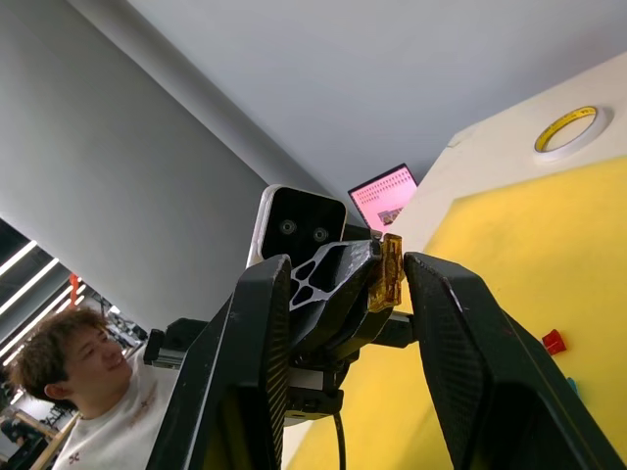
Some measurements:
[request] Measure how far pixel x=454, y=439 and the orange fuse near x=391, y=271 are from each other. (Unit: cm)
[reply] 4 cm
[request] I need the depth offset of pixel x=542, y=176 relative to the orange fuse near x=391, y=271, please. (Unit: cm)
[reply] 33 cm
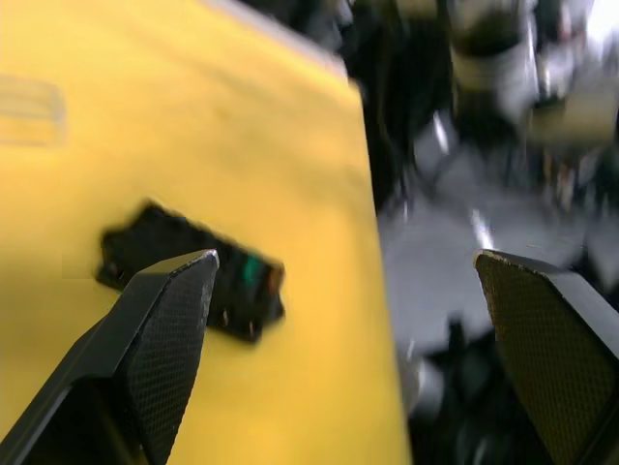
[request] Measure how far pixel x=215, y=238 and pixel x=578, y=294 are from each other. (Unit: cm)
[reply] 19 cm
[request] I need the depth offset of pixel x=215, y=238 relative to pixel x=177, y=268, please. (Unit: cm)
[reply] 15 cm
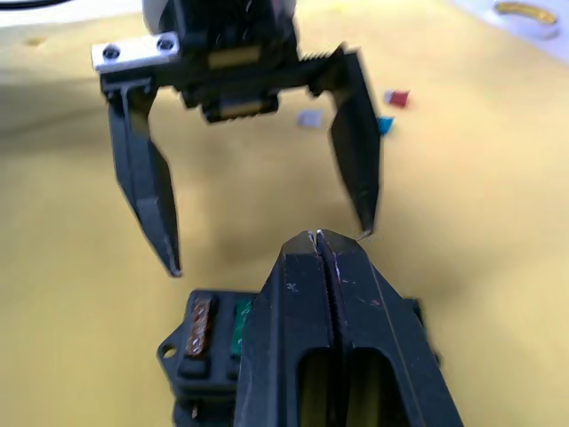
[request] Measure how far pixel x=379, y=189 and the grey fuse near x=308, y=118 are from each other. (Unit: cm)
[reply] 11 cm
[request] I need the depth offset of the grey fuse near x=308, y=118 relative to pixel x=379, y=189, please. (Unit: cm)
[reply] 10 cm
